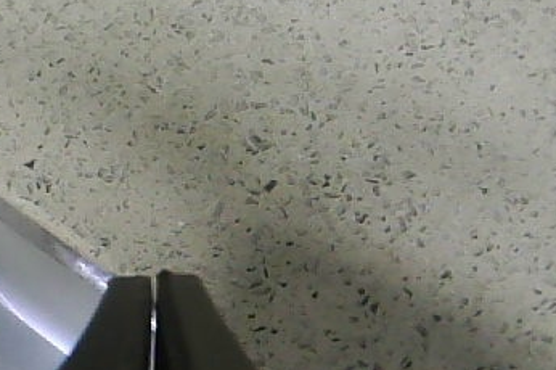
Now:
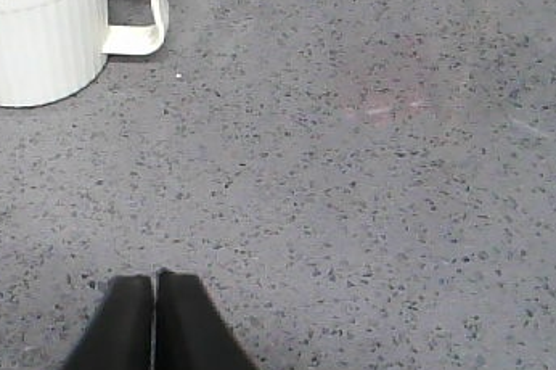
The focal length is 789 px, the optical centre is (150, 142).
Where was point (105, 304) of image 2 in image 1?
on the gripper
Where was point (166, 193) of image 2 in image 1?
out of view
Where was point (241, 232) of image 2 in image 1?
out of view
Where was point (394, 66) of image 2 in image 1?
out of view
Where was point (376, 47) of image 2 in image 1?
out of view
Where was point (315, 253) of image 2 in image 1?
out of view
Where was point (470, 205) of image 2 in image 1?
out of view
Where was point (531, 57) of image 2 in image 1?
out of view
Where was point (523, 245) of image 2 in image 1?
out of view
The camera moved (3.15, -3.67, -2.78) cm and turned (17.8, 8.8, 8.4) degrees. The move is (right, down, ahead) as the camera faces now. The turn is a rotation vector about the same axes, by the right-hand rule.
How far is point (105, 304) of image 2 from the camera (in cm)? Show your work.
Same point in image 1: it moves with the camera, so can't triangulate
Depth ~ 10.3 cm
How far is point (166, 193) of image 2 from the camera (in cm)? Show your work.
Same point in image 1: out of view, so can't triangulate
Depth ~ 31.5 cm
